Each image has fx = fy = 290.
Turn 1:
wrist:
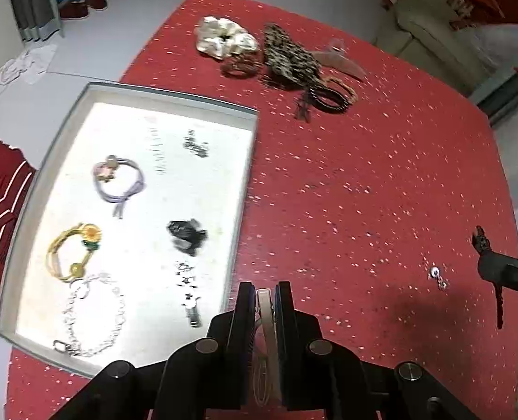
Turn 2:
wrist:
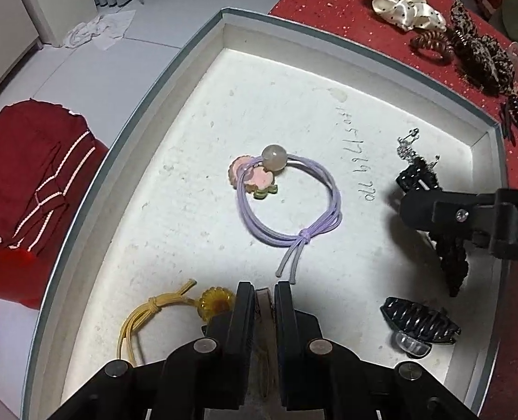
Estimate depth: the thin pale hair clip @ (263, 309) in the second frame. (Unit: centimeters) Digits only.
12.0

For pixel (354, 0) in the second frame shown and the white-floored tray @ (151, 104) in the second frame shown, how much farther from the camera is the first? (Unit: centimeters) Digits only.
10.2

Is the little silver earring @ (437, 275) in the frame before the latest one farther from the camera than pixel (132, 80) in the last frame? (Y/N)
N

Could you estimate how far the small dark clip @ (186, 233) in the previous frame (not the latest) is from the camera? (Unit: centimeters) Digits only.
24.7

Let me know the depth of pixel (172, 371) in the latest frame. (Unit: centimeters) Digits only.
6.4

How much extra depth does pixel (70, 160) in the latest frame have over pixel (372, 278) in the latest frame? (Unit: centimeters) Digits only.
27.6

